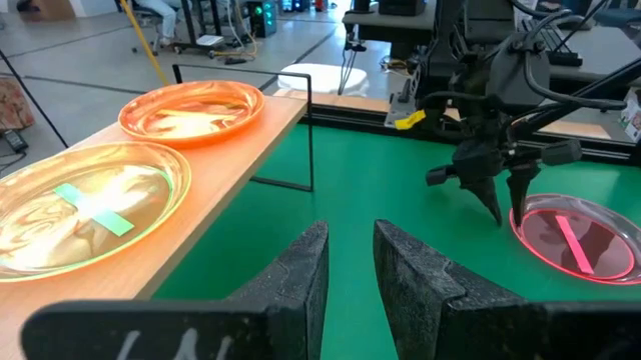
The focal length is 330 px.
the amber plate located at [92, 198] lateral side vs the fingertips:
left
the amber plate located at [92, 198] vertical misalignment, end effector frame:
down: 4.6cm
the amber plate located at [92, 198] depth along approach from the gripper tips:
14.5cm
